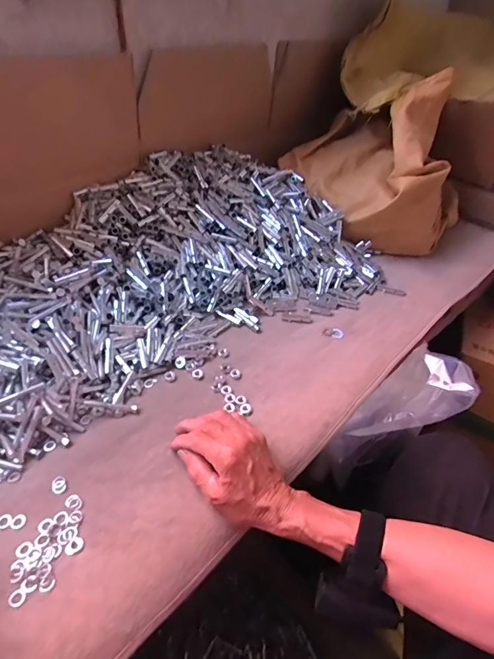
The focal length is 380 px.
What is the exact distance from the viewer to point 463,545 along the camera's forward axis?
308 mm

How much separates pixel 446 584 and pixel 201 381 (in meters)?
0.310

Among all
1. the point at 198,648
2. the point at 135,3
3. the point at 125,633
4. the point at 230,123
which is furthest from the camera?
the point at 230,123

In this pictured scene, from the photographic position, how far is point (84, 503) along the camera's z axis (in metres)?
0.359

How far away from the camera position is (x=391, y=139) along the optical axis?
2.124ft

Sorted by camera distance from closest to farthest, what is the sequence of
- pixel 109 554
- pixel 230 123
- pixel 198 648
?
pixel 109 554 → pixel 198 648 → pixel 230 123

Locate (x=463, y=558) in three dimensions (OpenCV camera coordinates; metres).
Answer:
(0.171, 0.181, 0.298)

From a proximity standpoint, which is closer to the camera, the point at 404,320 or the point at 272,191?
the point at 404,320

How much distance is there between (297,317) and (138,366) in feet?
0.787

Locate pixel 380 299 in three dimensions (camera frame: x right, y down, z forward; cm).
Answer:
(21.6, -4.9, 61.0)

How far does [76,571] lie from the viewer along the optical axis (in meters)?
0.319

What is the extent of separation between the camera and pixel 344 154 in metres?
0.711

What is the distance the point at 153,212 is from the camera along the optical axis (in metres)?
0.592

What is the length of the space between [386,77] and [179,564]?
823mm

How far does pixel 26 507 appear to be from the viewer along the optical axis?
351 mm

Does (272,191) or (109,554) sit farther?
(272,191)

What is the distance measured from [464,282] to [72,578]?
0.670m

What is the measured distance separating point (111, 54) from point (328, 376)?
1.711ft

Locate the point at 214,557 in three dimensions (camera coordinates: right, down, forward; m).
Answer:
(-0.030, 0.210, 0.347)

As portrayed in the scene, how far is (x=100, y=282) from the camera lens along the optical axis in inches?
20.28

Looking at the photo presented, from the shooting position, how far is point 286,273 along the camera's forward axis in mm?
598

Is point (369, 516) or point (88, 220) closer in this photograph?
point (369, 516)

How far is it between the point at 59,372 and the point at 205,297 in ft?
0.725
